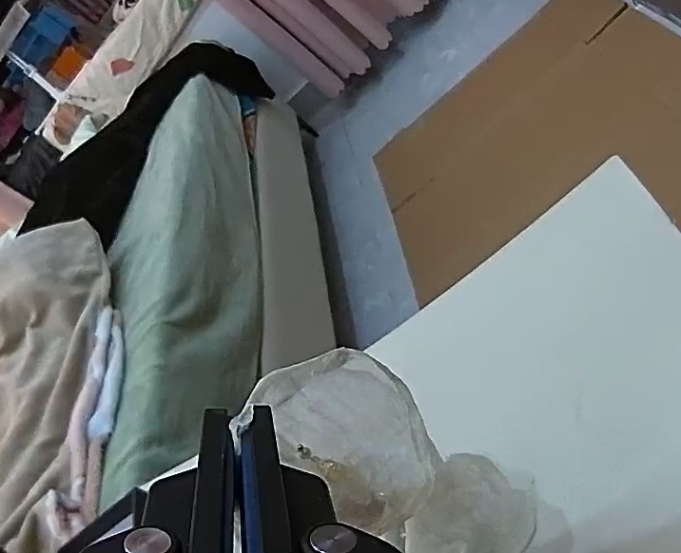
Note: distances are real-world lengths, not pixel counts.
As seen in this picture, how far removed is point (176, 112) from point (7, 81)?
169.9 centimetres

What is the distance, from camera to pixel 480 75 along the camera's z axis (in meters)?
1.24

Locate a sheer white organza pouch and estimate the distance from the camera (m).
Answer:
(361,441), 0.144 m

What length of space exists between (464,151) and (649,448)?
1.01 m

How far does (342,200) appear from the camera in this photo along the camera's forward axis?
1412 millimetres

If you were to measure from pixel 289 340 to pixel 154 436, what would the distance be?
32.3 cm

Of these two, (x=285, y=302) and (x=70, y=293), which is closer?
(x=70, y=293)

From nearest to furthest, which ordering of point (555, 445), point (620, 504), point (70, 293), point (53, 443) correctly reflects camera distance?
point (620, 504), point (555, 445), point (53, 443), point (70, 293)

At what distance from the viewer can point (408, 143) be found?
4.315ft

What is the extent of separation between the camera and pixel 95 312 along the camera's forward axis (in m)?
0.72

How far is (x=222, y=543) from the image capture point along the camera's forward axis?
82 millimetres

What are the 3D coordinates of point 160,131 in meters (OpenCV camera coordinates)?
(-0.374, -0.310, 1.172)

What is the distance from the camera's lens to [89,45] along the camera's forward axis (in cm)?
192.4

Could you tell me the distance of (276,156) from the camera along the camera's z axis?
1.27 meters

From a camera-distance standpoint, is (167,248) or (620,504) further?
(167,248)

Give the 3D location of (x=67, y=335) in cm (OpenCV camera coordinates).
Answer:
(-35.0, 7.8, 69.5)

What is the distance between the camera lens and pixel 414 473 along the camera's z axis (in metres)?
0.15

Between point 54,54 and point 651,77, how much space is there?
2.15 metres
